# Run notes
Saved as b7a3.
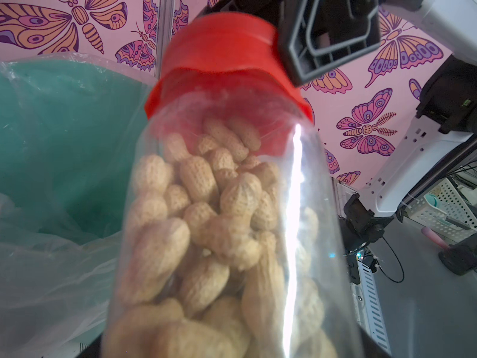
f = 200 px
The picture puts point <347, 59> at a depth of 9.7 centimetres.
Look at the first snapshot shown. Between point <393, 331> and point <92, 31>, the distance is 93.4 centimetres.
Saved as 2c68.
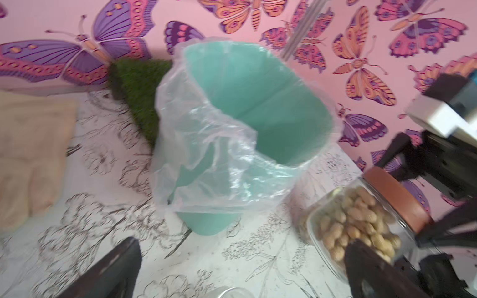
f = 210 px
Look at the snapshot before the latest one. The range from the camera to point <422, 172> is 35.4 centimetres.
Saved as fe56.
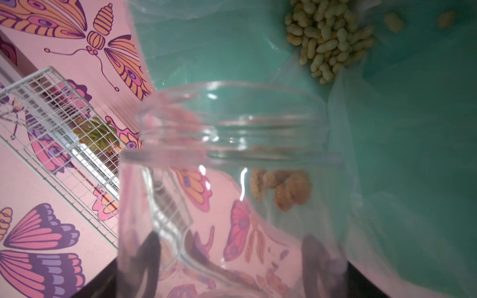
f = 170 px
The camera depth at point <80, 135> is 25.4 centimetres.
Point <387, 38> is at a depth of 21.6 centimetres.
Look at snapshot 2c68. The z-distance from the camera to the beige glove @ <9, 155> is 34.2 centimetres.
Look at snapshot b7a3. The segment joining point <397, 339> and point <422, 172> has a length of 32.1 centimetres.
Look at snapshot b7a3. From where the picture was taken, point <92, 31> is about 48.1 centimetres away.
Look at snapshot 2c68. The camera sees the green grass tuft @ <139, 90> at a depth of 48.9 centimetres.
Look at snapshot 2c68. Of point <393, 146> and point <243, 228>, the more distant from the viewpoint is point <243, 228>.
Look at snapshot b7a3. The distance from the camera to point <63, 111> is 24.6 centimetres.
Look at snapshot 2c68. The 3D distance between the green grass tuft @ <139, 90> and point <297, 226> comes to 48.0 centimetres.
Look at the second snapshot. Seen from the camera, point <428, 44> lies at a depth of 57.7 centimetres.
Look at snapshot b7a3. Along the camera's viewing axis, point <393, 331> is 42.8 centimetres out.
